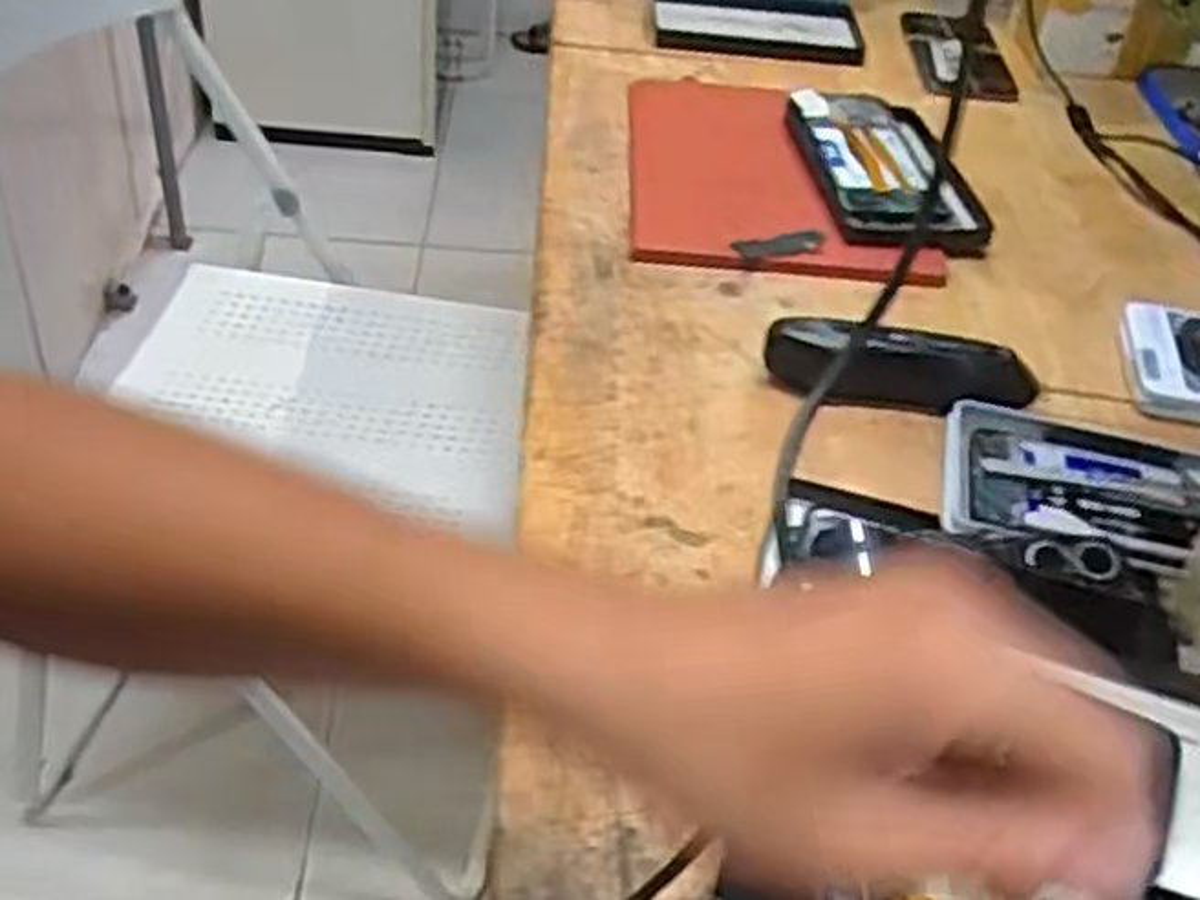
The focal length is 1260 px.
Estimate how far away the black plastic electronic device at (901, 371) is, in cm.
68.0
